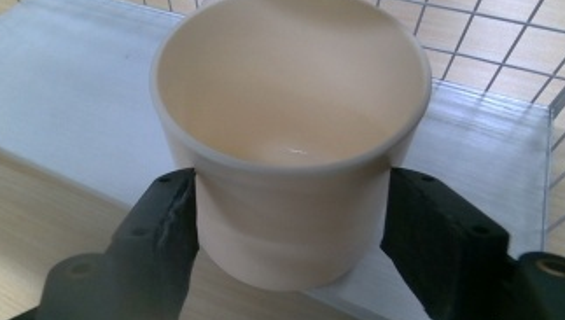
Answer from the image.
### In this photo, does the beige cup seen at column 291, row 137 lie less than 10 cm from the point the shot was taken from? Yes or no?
No

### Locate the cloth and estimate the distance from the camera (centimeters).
I don't see any cloth in this image.

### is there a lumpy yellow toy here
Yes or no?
No

